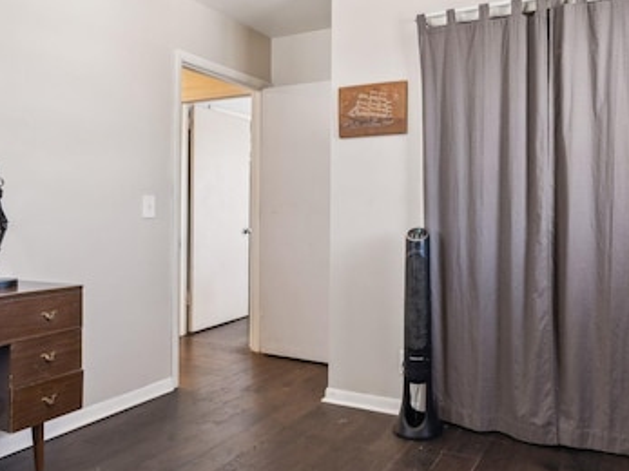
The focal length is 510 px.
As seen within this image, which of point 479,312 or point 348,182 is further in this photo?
point 348,182

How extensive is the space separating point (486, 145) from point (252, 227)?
7.37ft

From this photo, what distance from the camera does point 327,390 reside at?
3.15 m

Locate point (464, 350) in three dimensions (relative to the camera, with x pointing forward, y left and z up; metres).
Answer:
(2.53, -0.77, -0.58)

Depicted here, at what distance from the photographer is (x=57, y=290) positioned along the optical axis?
2.35 meters

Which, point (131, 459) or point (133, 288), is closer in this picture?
point (131, 459)

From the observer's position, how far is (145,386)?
10.8ft

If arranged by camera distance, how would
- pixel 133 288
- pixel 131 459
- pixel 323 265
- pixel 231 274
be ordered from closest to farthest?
1. pixel 131 459
2. pixel 133 288
3. pixel 323 265
4. pixel 231 274

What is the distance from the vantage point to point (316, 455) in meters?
2.41

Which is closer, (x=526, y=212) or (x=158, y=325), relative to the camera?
(x=526, y=212)

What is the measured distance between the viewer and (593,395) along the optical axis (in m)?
2.19

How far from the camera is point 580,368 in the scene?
2.20 meters

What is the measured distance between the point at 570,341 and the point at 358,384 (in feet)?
4.09

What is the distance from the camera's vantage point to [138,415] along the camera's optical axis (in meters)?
3.04

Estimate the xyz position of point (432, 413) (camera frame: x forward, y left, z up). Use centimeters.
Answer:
(253, -60, -89)

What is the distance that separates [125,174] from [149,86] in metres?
0.56

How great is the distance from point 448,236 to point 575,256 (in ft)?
2.04

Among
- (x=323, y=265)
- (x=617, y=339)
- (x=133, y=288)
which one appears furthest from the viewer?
(x=323, y=265)

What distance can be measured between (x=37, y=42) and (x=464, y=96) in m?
2.11

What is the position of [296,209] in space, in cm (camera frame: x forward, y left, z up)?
(396, 11, 21)

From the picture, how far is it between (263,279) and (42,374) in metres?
1.99

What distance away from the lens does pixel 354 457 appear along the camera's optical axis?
2.37 m

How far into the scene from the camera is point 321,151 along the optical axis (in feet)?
12.5
